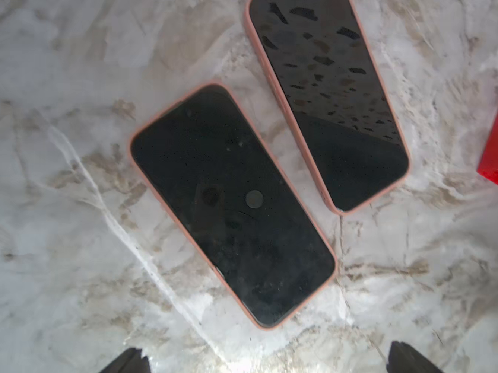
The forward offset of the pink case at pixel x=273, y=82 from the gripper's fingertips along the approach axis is 0.122 metres.
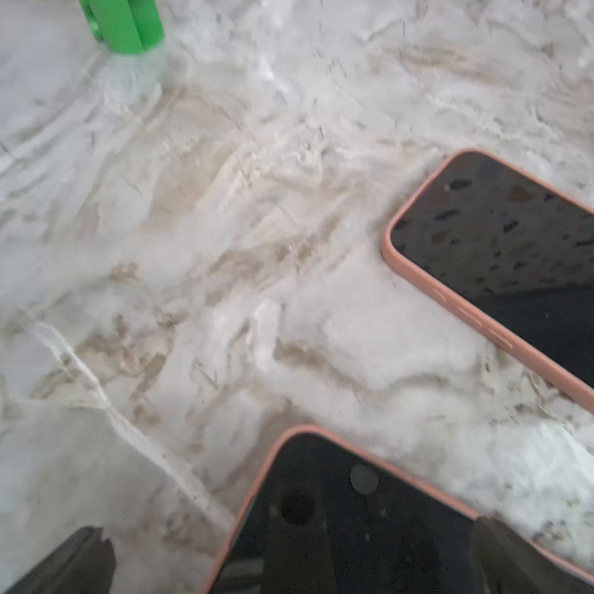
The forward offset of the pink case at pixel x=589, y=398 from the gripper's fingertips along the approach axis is 0.052 metres.
